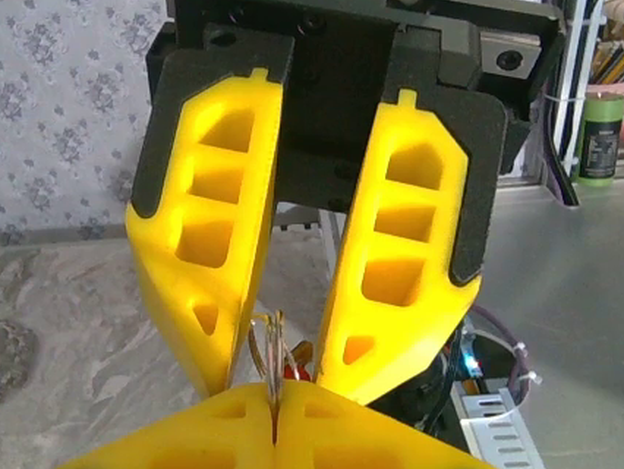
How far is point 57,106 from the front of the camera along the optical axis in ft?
2.209

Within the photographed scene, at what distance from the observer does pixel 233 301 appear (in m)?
0.105

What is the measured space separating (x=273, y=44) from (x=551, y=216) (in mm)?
633

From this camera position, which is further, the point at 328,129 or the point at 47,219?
the point at 47,219

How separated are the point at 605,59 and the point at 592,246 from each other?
22.6 cm

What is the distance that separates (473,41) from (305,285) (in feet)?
1.607

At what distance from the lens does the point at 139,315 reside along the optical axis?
1.879 ft

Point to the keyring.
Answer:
[273, 340]

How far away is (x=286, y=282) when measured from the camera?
0.611 metres

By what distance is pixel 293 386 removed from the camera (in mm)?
89

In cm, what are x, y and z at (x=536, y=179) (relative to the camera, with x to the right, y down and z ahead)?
(28.4, -7.0, 75.1)

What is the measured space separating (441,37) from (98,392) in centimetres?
46.3

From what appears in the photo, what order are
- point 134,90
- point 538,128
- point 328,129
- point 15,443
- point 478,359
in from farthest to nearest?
point 538,128, point 134,90, point 478,359, point 15,443, point 328,129

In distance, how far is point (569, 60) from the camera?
654 millimetres

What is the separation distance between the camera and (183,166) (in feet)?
0.369

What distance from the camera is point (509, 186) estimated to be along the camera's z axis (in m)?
0.749

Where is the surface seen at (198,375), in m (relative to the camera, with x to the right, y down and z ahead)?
(-0.020, 0.025, 0.103)

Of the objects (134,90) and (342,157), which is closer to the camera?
(342,157)
